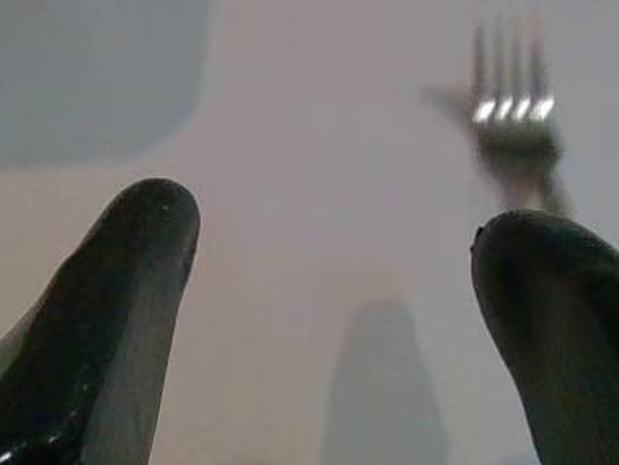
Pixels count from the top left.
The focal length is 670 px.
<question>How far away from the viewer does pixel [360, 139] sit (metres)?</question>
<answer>0.232 metres</answer>
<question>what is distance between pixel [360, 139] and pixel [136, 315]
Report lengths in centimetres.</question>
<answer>16.7 centimetres</answer>
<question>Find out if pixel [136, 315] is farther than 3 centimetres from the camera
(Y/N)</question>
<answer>Y</answer>
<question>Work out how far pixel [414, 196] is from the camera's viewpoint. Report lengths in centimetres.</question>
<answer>20.8 centimetres</answer>
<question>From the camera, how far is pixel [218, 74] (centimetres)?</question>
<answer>27.4 centimetres</answer>
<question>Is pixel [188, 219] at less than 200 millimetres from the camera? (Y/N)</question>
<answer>Y</answer>
